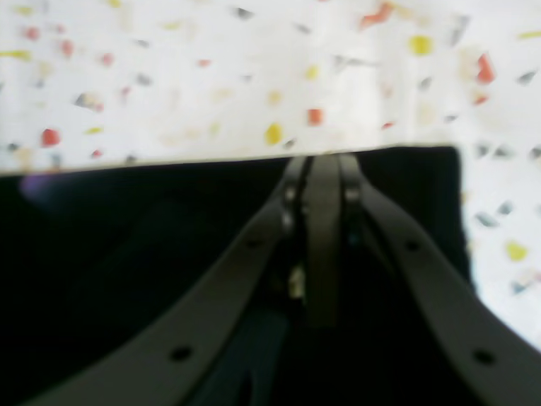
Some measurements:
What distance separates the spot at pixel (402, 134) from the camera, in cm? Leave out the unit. 19.2
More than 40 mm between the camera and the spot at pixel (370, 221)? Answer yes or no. Yes
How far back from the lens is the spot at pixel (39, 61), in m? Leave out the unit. 0.259
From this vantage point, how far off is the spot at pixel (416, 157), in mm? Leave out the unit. 188
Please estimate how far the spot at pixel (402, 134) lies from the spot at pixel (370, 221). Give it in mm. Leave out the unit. 114
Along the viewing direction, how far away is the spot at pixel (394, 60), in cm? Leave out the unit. 19.0
